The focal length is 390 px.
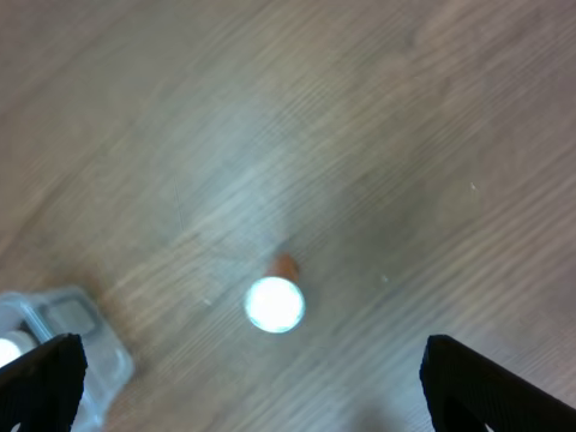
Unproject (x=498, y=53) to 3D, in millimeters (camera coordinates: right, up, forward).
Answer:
(185, 144, 362)

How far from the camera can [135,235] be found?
0.371 metres

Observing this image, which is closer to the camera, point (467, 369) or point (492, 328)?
point (467, 369)

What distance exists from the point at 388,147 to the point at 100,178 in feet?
0.913

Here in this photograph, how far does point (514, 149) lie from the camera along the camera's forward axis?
0.365 meters

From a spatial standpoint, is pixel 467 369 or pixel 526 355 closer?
pixel 467 369

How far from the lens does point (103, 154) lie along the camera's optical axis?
36.8 centimetres

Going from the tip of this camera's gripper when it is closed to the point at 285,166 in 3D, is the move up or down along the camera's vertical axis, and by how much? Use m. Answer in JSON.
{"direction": "up", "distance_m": 0.081}

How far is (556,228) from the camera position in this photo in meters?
0.368

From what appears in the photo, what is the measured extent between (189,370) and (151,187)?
184 millimetres

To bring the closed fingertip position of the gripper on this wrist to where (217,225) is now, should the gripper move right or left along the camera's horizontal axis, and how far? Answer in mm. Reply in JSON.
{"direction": "left", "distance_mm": 58}

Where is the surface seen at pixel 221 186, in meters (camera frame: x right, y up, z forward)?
(-0.064, 0.028, 0.369)

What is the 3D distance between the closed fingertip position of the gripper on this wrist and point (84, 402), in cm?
26.3

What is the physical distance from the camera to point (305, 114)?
36.5cm

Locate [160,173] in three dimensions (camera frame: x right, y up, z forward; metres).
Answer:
(-0.125, 0.042, 0.369)

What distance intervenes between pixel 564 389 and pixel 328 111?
328 mm

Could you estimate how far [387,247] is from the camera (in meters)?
0.370

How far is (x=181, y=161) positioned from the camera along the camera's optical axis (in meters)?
0.368

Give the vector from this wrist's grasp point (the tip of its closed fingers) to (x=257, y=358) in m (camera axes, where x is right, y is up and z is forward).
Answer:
(-0.020, -0.103, 0.282)

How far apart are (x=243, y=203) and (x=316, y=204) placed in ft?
0.226

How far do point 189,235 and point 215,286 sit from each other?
0.181ft

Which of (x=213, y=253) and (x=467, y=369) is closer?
(x=467, y=369)

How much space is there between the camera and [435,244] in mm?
370

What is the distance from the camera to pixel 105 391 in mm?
324

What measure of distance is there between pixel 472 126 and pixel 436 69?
0.061 metres
